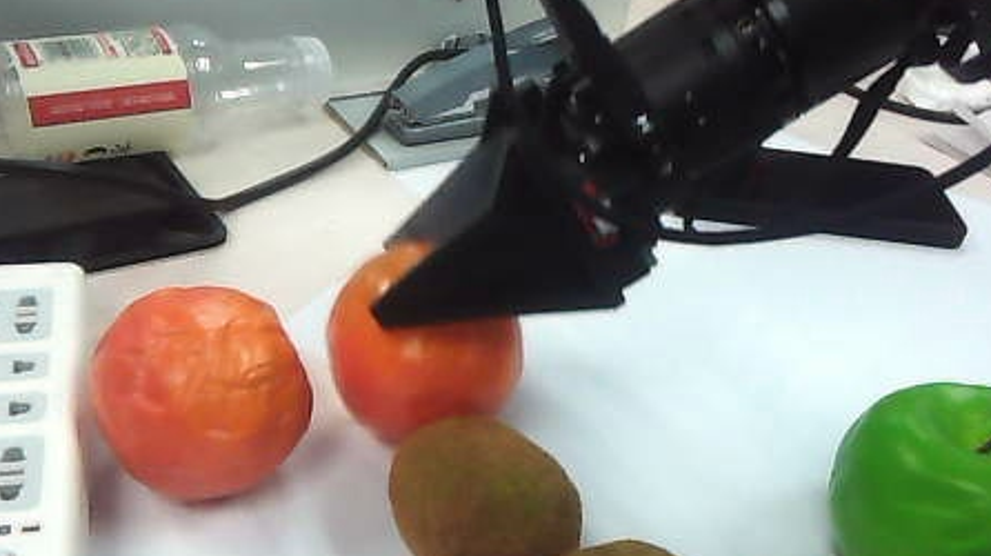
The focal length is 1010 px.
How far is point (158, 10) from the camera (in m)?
0.57
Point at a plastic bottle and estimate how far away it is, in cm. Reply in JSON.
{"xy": [89, 96], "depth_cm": 50.5}
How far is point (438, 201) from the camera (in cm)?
39.5
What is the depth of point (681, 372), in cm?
45.7
